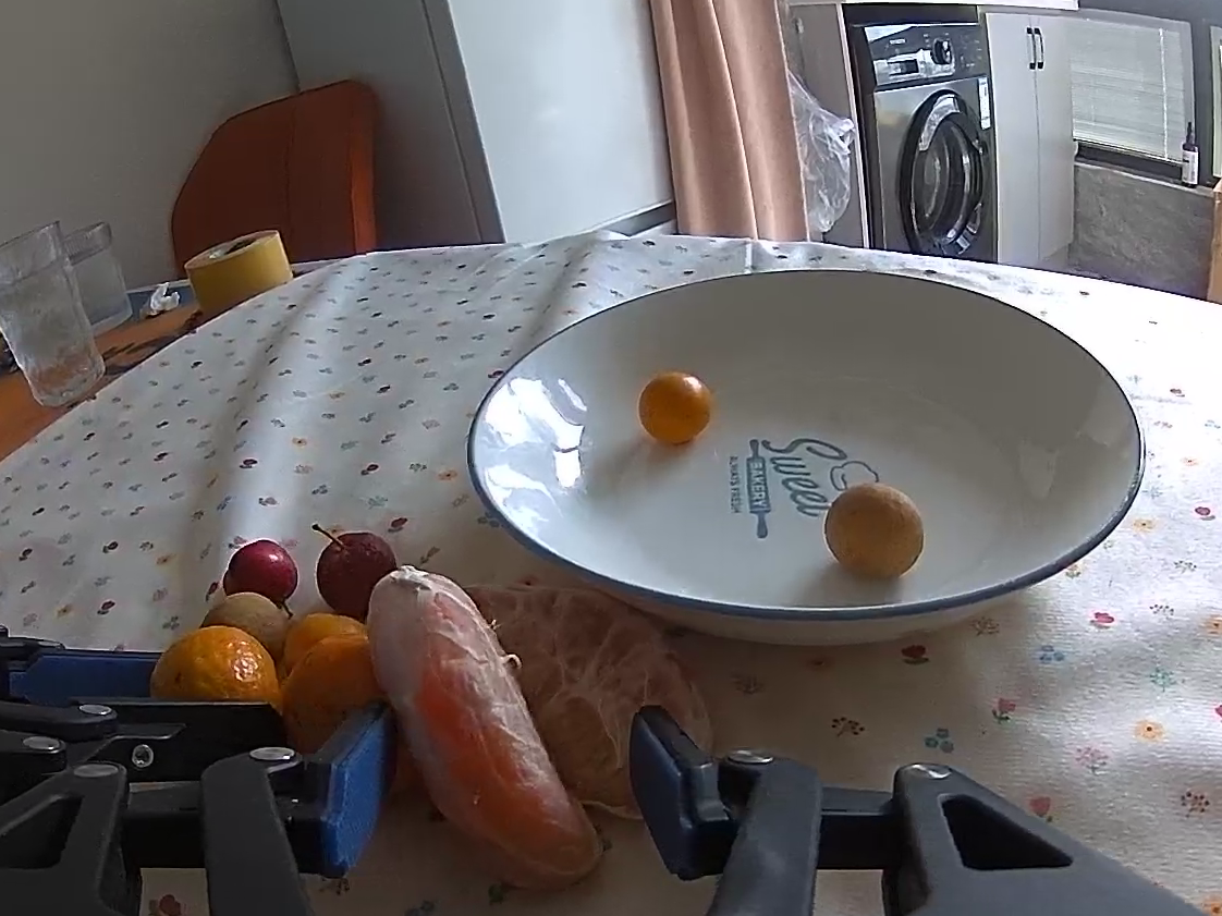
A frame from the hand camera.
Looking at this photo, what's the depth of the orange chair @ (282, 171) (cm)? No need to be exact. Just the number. 116
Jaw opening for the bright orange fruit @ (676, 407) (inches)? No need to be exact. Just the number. 1
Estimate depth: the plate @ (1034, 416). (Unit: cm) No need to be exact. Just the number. 22
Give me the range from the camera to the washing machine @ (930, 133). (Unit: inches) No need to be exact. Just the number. 57
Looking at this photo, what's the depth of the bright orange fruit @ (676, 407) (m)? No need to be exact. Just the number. 0.27
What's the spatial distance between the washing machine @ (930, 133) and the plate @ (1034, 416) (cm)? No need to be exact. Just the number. 166
